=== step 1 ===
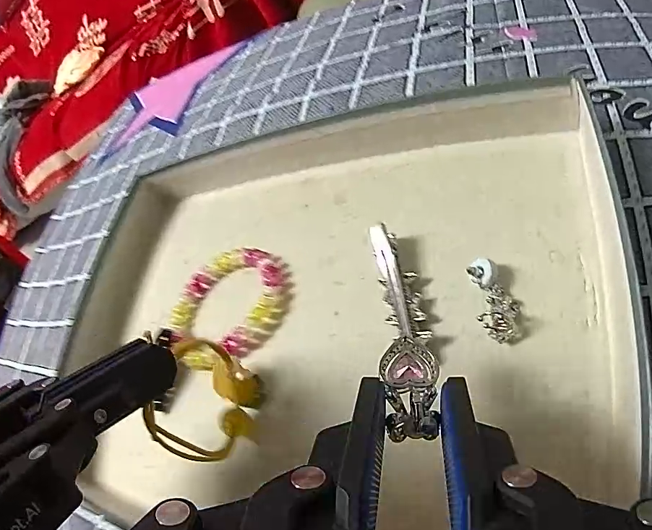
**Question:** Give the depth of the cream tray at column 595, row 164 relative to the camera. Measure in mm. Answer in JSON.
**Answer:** {"estimate_mm": 152}

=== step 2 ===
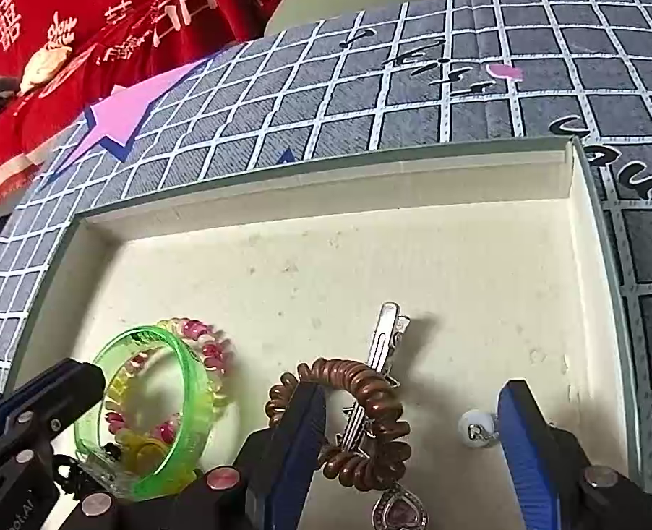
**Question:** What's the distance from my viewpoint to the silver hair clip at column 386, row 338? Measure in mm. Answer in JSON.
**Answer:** {"estimate_mm": 159}

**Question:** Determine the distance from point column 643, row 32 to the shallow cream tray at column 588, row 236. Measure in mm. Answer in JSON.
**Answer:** {"estimate_mm": 217}

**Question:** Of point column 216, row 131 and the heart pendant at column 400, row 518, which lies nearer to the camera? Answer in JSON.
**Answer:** {"estimate": "heart pendant at column 400, row 518"}

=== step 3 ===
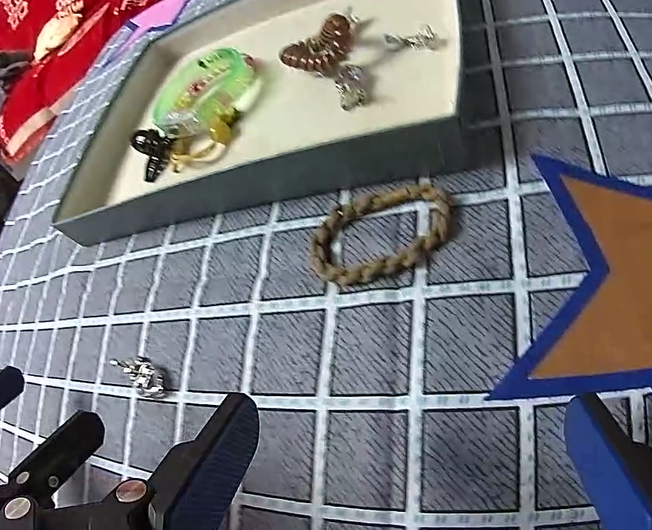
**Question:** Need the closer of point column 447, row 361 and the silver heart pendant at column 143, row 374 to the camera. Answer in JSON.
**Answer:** {"estimate": "point column 447, row 361"}

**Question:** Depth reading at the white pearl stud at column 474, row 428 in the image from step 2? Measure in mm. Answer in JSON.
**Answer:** {"estimate_mm": 131}

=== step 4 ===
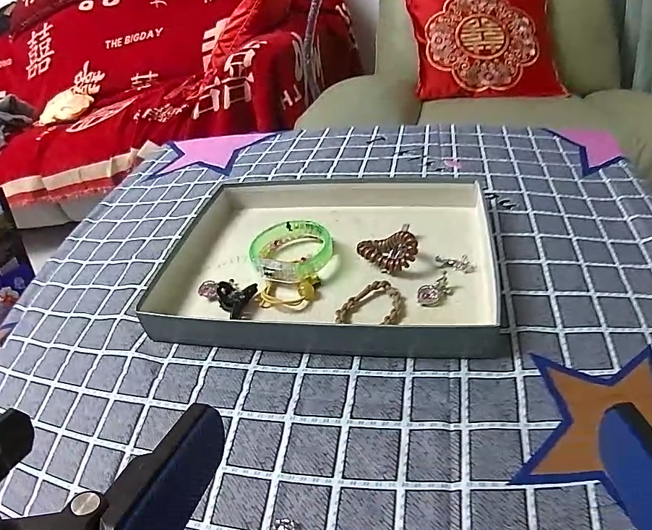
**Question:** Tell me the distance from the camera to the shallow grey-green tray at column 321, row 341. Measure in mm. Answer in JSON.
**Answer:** {"estimate_mm": 321}

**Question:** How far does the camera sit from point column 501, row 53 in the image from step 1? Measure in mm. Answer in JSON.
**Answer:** {"estimate_mm": 246}

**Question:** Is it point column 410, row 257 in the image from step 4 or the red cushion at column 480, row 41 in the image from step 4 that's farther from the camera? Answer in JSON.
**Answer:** {"estimate": "red cushion at column 480, row 41 in the image from step 4"}

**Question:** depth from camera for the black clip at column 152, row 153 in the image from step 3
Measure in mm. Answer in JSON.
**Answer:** {"estimate_mm": 293}

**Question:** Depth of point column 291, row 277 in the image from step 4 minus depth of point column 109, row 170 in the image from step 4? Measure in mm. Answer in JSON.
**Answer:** {"estimate_mm": -884}

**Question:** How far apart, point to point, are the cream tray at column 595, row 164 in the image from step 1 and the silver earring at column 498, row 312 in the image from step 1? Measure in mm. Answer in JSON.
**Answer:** {"estimate_mm": 73}

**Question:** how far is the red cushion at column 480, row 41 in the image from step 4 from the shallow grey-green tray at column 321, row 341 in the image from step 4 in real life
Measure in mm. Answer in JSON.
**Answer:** {"estimate_mm": 1035}

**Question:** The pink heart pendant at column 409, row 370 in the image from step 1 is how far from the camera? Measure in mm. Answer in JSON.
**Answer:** {"estimate_mm": 129}

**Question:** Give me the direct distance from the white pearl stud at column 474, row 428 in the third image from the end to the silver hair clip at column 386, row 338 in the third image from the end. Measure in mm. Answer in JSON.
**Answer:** {"estimate_mm": 46}

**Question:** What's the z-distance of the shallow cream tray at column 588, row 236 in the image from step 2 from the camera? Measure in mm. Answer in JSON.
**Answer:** {"estimate_mm": 136}

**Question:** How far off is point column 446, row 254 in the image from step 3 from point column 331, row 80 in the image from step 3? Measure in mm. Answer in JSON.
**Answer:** {"estimate_mm": 142}

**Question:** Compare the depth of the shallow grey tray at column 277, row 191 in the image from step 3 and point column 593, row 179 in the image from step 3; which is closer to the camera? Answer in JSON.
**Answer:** {"estimate": "point column 593, row 179 in the image from step 3"}

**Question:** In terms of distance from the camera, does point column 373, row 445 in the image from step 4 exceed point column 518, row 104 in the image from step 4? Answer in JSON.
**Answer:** {"estimate": false}

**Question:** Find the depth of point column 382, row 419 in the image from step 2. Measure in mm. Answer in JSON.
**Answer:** {"estimate_mm": 125}

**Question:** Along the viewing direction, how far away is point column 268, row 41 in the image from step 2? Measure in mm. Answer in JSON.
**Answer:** {"estimate_mm": 383}

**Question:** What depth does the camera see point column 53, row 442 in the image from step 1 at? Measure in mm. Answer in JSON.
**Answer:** {"estimate_mm": 108}

